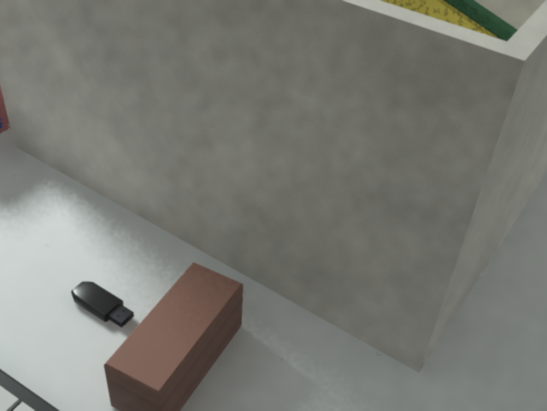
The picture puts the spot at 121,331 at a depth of 43.8 cm.
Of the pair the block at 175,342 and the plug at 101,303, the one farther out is the plug.
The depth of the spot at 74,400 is 39.9 cm.
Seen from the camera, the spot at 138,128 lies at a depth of 46.1 cm.
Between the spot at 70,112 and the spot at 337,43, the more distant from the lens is the spot at 70,112.
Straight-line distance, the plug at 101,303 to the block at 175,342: 8.6 cm.
